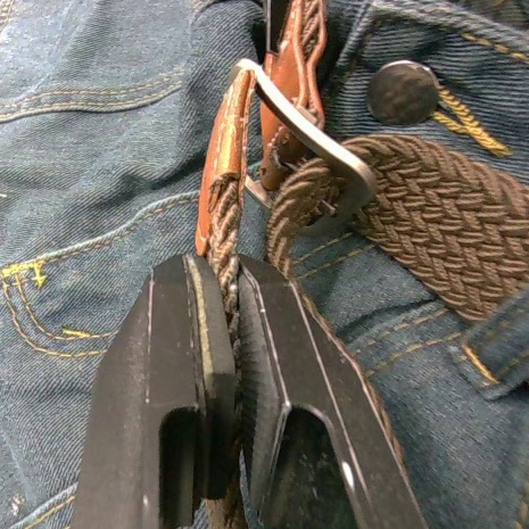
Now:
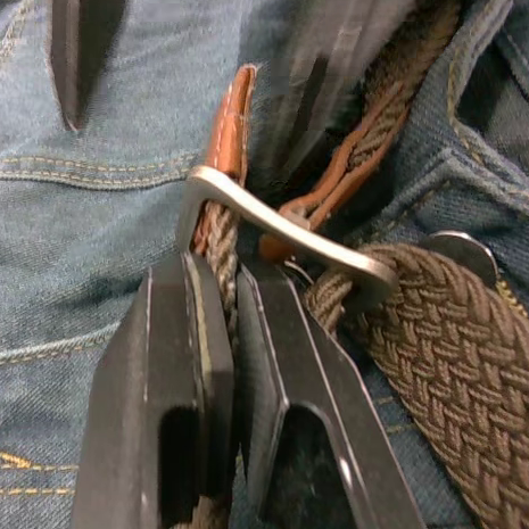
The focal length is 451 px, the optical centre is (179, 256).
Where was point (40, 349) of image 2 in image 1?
[85, 244]
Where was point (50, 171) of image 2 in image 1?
[68, 101]
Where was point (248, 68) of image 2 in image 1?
moved
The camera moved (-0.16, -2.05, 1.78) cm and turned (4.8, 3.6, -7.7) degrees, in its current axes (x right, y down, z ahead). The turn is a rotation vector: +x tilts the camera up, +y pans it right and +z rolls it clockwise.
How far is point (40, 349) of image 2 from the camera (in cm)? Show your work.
Match in image 1: (85, 244)
Lens distortion: small
With the camera's turn undone = (85, 244) rotated by (-4.8, -3.6, 7.7) degrees = (55, 267)
Parallax in y = 267 − 349 = -82 px
Pixels from centre = 267 − 256 = 11 px
Depth = (focal length × move down − pixels from centre × move ahead) / parallax = (451 × (-2.05) − 11 × 1.78) / (-82) = (-924.55 − 19.58) / (-82) = -944.13 / (-82) = 11.5 cm
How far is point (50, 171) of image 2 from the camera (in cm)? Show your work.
Match in image 1: (68, 101)
Lens distortion: small
With the camera's turn undone = (68, 101) rotated by (-4.8, -3.6, 7.7) degrees = (60, 125)
Parallax in y = 125 − 171 = -46 px
Pixels from centre = 125 − 256 = -131 px
Depth = (focal length × move down − pixels from centre × move ahead) / parallax = (451 × (-2.05) − (-131) × 1.78) / (-46) = (-924.55 − (-233.18)) / (-46) = -691.37 / (-46) = 15.0 cm
